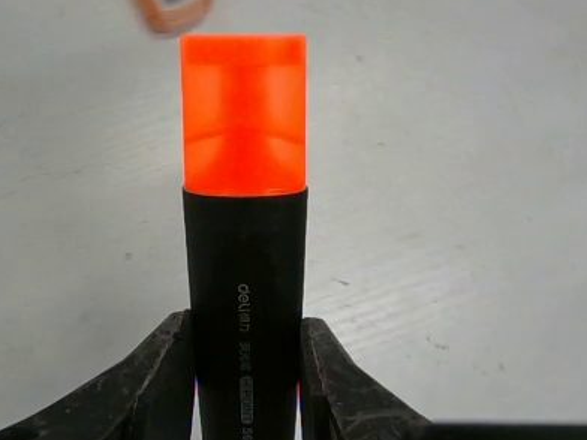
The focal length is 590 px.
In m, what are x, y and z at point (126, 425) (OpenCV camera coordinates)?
(-0.022, 0.028, 0.076)

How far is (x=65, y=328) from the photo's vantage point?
23.5 cm

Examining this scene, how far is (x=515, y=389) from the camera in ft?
0.922

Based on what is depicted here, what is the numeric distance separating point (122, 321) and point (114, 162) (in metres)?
0.066

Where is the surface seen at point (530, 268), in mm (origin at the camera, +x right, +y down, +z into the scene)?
(113, 24, 284)

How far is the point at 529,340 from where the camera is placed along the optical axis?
0.283m

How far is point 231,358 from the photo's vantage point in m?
0.134

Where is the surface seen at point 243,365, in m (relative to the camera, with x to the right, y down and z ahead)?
(-0.012, 0.034, 0.135)

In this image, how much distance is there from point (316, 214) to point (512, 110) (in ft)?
0.352

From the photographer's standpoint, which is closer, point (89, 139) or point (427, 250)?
point (89, 139)

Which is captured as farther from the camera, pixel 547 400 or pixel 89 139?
pixel 547 400

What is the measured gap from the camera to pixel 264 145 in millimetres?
122

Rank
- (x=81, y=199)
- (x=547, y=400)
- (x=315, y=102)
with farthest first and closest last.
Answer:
(x=547, y=400), (x=315, y=102), (x=81, y=199)

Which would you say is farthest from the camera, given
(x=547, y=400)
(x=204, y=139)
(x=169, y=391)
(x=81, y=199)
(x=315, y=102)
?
(x=547, y=400)

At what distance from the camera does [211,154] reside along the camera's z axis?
4.81 inches

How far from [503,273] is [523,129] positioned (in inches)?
2.69

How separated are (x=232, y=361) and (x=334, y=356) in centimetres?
3.4

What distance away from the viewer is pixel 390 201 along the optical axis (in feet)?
0.881

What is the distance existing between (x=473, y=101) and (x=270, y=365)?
0.624ft

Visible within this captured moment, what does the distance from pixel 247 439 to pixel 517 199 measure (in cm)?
19.5

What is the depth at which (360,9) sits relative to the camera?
26.7 centimetres

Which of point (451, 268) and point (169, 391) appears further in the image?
point (451, 268)

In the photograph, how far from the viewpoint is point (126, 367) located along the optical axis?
0.336 feet
